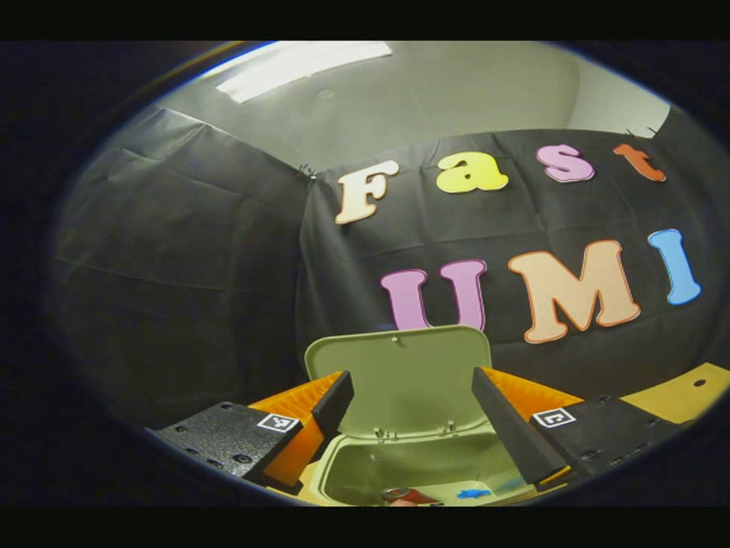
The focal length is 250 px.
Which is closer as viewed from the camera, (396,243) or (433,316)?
(433,316)

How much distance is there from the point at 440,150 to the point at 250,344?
982 mm

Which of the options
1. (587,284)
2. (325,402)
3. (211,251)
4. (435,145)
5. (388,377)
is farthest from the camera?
(435,145)

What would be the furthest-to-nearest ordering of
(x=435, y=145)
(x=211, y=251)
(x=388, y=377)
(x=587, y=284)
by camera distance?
(x=435, y=145) > (x=211, y=251) > (x=587, y=284) > (x=388, y=377)

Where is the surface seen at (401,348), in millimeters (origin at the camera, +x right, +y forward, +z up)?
(33, 217, -81)

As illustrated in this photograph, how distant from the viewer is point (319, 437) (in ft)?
0.287

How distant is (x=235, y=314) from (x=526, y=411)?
733mm

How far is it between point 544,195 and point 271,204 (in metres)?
0.915

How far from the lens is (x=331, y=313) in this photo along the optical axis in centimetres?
80.2

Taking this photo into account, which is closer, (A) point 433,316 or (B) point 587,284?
(B) point 587,284

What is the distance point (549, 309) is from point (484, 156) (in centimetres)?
59.1

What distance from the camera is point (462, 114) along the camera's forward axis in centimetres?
121.8

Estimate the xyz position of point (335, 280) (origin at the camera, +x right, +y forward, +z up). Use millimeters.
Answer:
(-100, 811, -25)

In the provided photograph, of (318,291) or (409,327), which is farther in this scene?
(318,291)

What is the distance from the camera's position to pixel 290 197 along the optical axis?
91.8 cm

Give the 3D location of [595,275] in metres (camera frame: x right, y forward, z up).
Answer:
(0.545, 0.378, -0.001)

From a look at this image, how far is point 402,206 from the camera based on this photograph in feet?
2.398

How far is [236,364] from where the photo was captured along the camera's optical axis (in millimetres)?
594

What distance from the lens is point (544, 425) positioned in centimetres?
5.0

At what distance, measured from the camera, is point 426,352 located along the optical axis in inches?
8.40

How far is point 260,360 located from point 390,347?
2.060 feet

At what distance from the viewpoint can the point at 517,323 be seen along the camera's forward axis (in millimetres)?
487

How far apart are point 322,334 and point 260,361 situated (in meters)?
0.241
